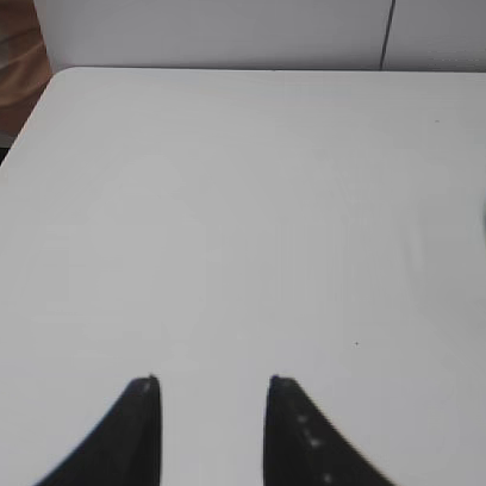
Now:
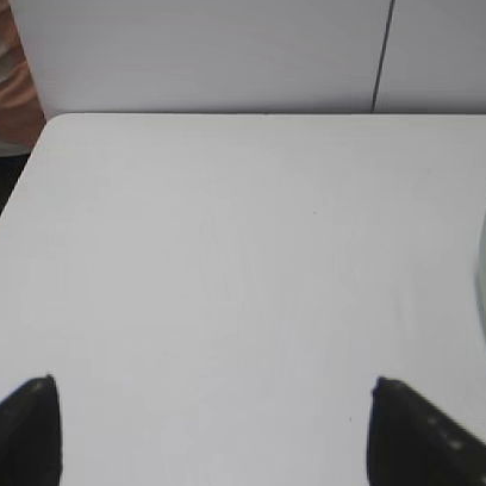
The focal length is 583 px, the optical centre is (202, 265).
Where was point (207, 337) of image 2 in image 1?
[214, 268]
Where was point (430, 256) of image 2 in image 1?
[438, 199]
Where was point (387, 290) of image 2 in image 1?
[395, 228]
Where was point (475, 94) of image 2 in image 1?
[482, 53]
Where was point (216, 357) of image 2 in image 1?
[222, 286]
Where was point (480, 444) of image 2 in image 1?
on the gripper
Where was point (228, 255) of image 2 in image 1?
[234, 195]
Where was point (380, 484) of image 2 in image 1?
on the gripper
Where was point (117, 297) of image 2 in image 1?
[122, 230]
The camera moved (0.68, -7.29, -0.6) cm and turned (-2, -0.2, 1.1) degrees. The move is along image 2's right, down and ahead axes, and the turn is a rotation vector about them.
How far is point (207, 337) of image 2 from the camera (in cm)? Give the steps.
In image 1: (214, 268)
Lens distortion: small
Corrected for the turn = (214, 268) rotated by (2, 0.2, -1.1) degrees = (216, 247)
Shift in y = 247 − 337 = -90 px
Pixels from centre = 247 − 265 = -18 px
Depth = (focal length × move down − pixels from centre × move ahead) / shift = (583 × (-7.29) − (-18) × (-0.6)) / (-90) = (-4250.07 − 10.8) / (-90) = -4260.87 / (-90) = 47.3 cm
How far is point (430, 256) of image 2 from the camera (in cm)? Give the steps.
In image 1: (438, 199)
Lens distortion: small
Corrected for the turn = (438, 199) rotated by (2, 0.2, -1.1) degrees = (440, 174)
Shift in y = 174 − 256 = -82 px
Pixels from centre = 174 − 265 = -91 px
Depth = (focal length × move down − pixels from centre × move ahead) / shift = (583 × (-7.29) − (-91) × (-0.6)) / (-82) = (-4250.07 − 54.6) / (-82) = -4304.67 / (-82) = 52.5 cm
